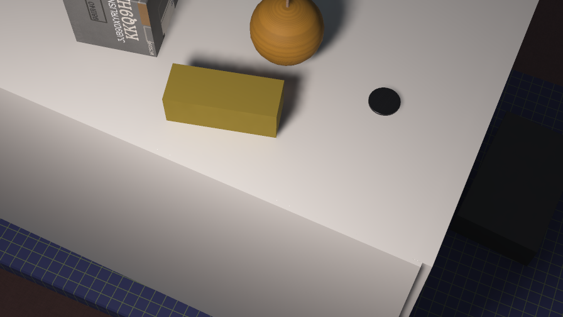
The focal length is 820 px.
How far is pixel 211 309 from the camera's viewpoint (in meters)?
0.921

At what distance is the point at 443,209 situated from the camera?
2.002 feet

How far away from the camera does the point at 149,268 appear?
895 millimetres

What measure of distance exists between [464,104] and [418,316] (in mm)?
370

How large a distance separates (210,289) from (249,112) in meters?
0.305

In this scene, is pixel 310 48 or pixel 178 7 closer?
pixel 310 48

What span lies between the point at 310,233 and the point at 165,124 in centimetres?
14.2

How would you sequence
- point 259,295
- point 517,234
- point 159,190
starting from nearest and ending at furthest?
point 159,190
point 259,295
point 517,234

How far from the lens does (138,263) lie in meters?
0.900

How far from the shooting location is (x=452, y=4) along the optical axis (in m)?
0.705

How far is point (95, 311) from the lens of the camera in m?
1.619

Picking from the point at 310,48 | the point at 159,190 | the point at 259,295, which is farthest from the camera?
the point at 259,295

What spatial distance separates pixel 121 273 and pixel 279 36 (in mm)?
447

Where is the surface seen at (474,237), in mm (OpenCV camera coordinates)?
(232, 95, 987)

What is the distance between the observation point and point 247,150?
63.3 centimetres

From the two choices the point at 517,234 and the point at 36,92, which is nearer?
the point at 36,92

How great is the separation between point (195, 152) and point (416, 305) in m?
0.431

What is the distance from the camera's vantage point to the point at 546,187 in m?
0.982

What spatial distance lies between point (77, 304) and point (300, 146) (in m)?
1.116

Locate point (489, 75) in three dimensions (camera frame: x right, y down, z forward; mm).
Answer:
(170, -68, 669)

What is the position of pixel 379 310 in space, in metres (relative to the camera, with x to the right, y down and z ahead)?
(0.083, 0.129, 0.695)

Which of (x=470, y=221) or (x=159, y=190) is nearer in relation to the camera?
(x=159, y=190)

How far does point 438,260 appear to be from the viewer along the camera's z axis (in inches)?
38.68
